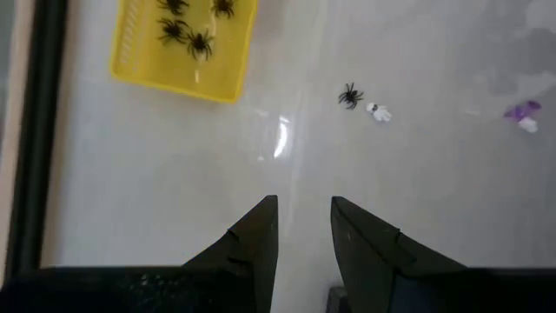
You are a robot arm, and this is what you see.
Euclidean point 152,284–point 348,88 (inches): 13.6
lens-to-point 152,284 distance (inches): 1.4
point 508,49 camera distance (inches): 16.0
